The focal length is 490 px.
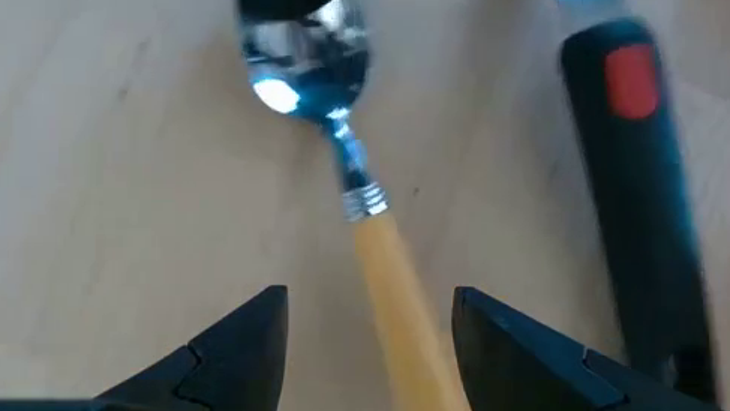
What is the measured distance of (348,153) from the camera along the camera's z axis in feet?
0.507

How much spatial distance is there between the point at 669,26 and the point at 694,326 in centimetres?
10.1

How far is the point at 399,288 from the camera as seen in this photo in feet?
0.480

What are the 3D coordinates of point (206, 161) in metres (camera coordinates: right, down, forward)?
(-0.052, -0.014, 0.155)

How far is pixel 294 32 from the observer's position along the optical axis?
14.0 cm

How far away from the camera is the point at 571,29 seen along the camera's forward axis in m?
0.161

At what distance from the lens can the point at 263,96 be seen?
14.8 centimetres

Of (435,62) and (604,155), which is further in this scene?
(435,62)

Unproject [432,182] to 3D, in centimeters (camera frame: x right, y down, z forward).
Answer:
(2.1, -0.7, 15.9)

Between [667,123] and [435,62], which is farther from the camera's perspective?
[435,62]

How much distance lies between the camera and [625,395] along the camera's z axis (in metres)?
0.063

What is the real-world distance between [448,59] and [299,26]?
5.4 centimetres

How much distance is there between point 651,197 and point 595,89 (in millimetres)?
33

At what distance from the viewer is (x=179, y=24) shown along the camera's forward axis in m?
0.162

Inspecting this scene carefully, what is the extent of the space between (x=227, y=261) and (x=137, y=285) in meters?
0.029

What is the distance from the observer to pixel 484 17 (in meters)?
0.170

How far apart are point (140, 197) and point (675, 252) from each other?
0.519ft

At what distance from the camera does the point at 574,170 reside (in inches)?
6.44

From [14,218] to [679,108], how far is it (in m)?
0.221

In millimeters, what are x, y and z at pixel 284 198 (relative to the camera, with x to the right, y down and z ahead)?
(-26, -2, 155)
